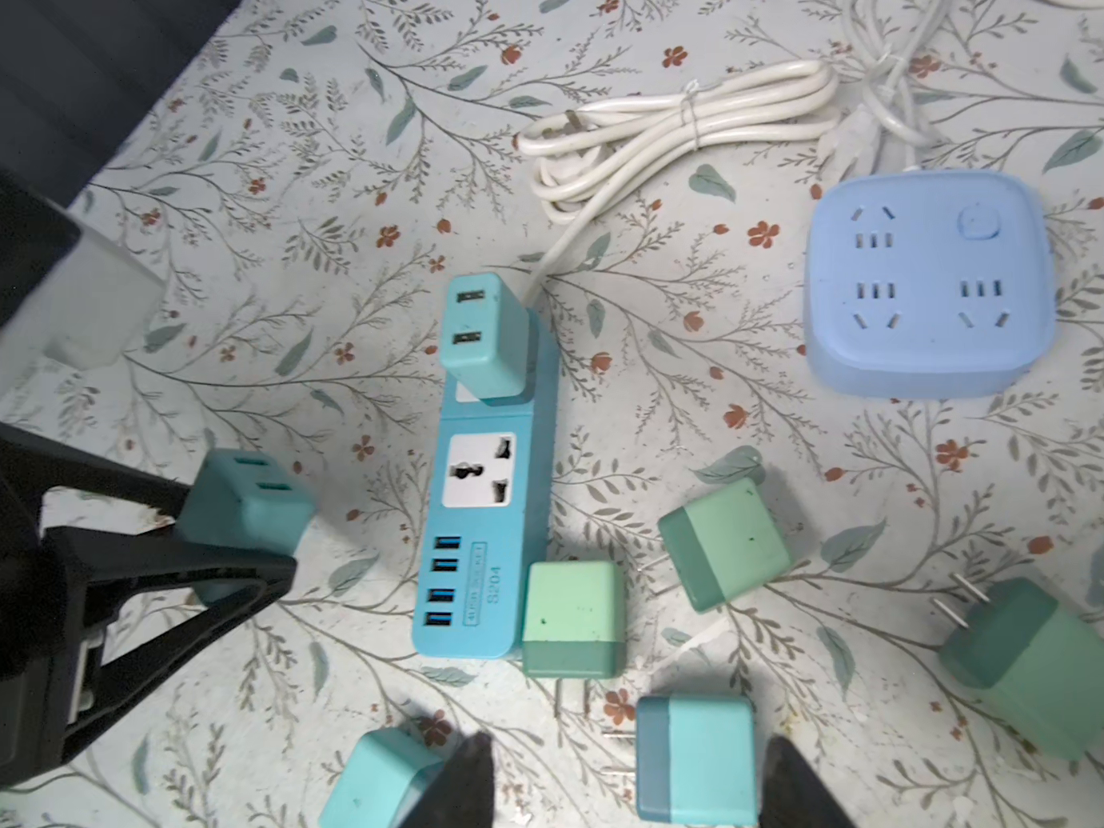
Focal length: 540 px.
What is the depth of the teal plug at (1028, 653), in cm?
18.7
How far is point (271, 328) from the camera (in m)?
0.35
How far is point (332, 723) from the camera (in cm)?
26.3
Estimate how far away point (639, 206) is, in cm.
31.8
